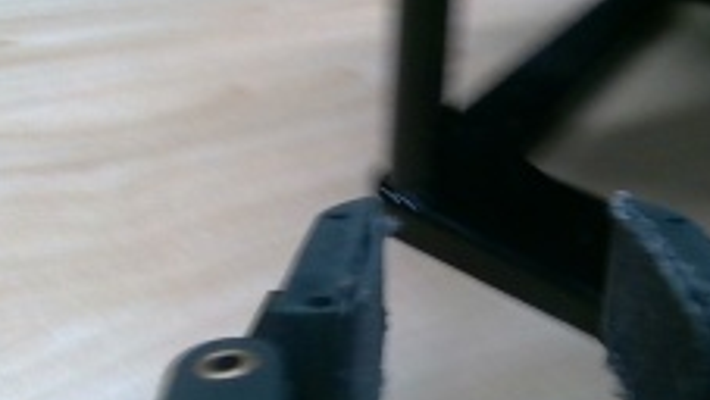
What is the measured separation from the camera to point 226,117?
0.782 feet

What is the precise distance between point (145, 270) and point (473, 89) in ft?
0.438

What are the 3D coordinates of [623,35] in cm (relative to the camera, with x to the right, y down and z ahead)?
(11.9, -7.3, 28.9)

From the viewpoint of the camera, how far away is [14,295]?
17.6cm

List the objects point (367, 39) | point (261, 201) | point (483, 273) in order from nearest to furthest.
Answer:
point (483, 273) < point (261, 201) < point (367, 39)

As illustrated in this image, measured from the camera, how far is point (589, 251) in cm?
17.8

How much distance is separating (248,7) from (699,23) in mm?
205

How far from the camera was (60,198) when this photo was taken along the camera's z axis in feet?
0.672

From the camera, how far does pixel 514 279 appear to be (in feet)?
0.565

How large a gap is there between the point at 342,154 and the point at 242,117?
40mm

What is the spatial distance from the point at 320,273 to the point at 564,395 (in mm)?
92

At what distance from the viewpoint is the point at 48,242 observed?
0.627 ft

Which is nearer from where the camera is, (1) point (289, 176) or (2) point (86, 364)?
(2) point (86, 364)

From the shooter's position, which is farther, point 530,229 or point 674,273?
point 530,229

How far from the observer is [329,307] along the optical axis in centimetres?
7.6

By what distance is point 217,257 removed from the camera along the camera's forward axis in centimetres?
18.6

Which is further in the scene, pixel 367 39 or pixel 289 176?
pixel 367 39

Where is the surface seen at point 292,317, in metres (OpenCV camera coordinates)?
(-0.007, 0.013, 0.076)

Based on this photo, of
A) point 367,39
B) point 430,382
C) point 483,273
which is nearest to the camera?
point 430,382

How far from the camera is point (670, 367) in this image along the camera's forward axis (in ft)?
0.252

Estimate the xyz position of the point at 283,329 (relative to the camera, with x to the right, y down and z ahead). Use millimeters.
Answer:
(-8, 14, 76)

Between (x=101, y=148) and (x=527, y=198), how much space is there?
13.3 cm

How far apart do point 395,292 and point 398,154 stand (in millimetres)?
36
